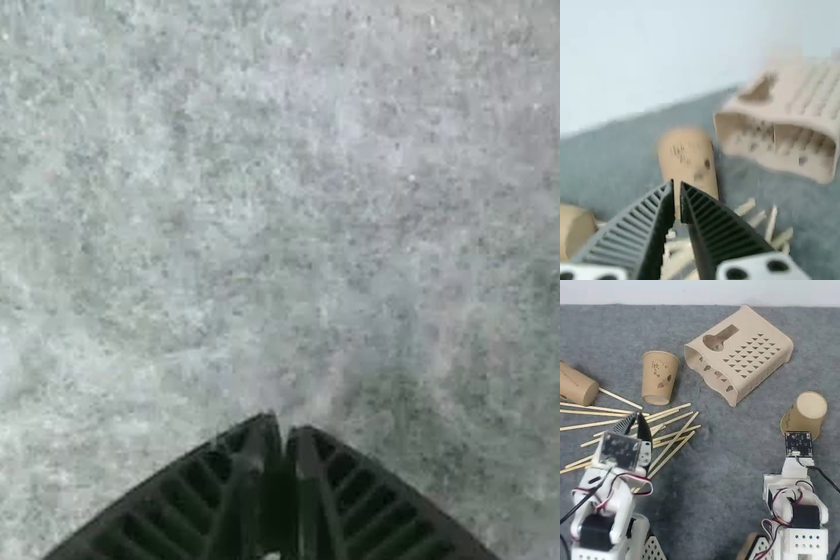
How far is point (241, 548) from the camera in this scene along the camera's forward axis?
0.11 m

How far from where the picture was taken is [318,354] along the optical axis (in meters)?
0.14

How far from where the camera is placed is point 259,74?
143 mm

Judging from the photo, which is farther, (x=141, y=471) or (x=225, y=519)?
(x=141, y=471)

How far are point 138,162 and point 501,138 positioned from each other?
0.06 metres

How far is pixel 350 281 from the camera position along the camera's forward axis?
0.14 meters

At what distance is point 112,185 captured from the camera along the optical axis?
143 mm

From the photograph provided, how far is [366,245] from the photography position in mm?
138

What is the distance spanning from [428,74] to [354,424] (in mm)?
56

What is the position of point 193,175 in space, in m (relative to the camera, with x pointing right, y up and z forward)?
(-0.013, 0.016, 0.142)

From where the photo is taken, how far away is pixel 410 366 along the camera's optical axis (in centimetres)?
13.5

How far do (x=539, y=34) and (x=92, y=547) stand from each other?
0.327 ft

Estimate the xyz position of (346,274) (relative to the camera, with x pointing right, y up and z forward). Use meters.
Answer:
(0.010, 0.001, 0.138)

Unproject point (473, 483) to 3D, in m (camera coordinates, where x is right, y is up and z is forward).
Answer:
(0.029, -0.031, 0.132)

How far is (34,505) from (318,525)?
0.05m

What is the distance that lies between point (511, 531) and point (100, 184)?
0.271ft

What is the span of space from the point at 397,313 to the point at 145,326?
3.9 centimetres

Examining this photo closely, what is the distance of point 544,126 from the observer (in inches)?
5.42

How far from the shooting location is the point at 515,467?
5.21 inches

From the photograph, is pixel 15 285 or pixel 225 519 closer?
pixel 225 519
